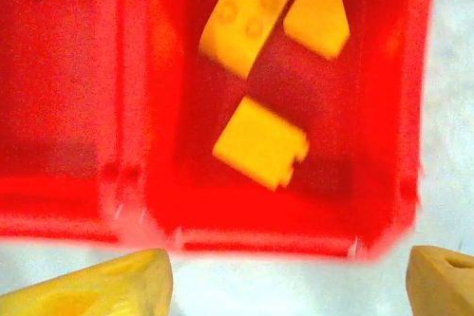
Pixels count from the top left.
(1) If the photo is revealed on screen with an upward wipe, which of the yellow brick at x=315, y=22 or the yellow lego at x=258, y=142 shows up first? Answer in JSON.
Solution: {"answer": "the yellow lego"}
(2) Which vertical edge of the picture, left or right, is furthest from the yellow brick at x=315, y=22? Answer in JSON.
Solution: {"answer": "left"}
